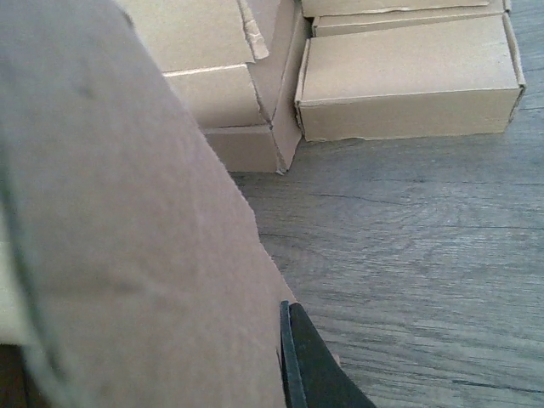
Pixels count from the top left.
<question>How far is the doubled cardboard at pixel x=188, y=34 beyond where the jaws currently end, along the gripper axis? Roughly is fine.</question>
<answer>Still 17 centimetres.</answer>
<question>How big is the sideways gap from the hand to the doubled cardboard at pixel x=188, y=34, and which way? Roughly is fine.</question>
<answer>Roughly 6 centimetres to the left for the doubled cardboard at pixel x=188, y=34.</answer>
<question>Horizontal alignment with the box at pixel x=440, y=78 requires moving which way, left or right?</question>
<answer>Right, that's it.</answer>
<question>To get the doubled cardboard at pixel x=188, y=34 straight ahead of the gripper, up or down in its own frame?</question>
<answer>In the gripper's own frame, the vertical direction toward the doubled cardboard at pixel x=188, y=34 is up.</answer>
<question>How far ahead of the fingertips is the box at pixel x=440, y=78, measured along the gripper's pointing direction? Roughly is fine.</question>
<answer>Approx. 22 centimetres.</answer>
